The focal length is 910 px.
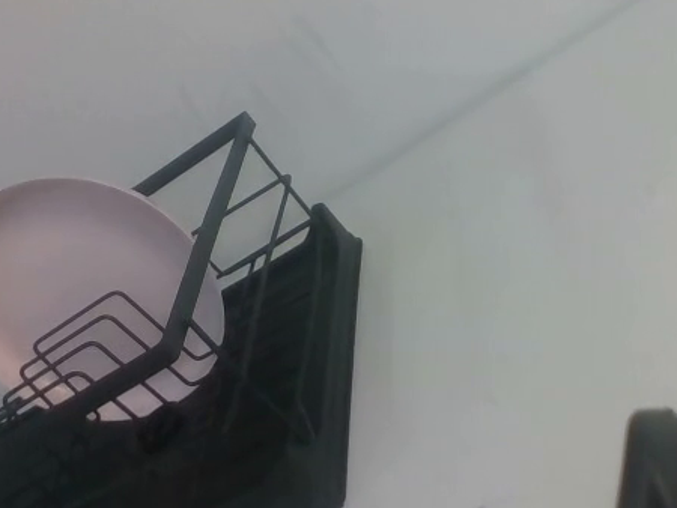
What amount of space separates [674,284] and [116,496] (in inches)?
13.57

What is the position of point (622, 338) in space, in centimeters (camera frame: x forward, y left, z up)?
(43.0, -13.4, -4.0)

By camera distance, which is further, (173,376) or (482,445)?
(173,376)

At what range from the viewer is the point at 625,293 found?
1.499 ft

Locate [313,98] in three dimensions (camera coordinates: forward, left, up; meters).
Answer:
(0.776, 0.021, 0.131)

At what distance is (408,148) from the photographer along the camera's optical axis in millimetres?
800

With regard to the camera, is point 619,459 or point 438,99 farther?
point 438,99

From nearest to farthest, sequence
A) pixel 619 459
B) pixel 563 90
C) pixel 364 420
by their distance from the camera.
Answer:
pixel 619 459 → pixel 364 420 → pixel 563 90

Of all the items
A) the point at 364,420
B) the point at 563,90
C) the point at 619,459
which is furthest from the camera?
the point at 563,90

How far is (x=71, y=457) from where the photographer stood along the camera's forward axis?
0.660 metres

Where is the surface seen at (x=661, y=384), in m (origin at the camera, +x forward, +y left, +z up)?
(0.390, -0.138, -0.056)

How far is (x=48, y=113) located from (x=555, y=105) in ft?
1.350

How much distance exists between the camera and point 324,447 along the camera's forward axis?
1.580 feet

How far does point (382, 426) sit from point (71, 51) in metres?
0.432

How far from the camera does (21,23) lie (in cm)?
73.5

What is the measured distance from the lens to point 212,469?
500 mm

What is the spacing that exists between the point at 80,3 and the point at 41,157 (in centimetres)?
13.7

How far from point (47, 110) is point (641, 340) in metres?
0.540

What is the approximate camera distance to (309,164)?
0.805m

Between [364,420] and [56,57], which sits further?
[56,57]

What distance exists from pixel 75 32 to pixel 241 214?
7.82 inches

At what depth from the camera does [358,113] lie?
78.5 cm

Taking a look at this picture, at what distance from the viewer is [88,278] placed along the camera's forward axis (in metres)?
0.615
